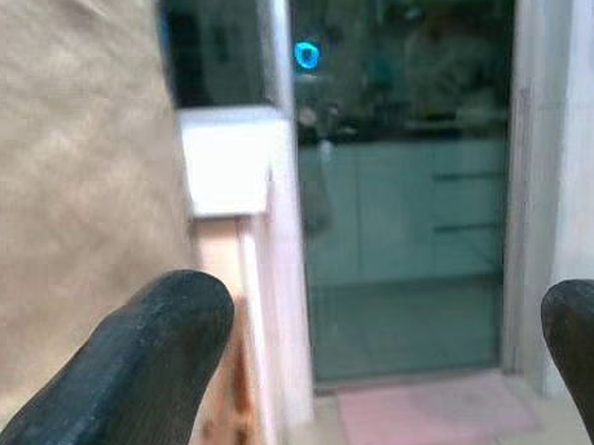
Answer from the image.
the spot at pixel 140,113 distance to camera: 38.2 cm.
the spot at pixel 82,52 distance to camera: 29.2 cm.
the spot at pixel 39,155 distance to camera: 23.6 cm.
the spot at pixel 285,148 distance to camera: 115.9 cm.
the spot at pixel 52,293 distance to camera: 23.2 cm.
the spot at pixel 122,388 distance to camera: 6.5 cm.
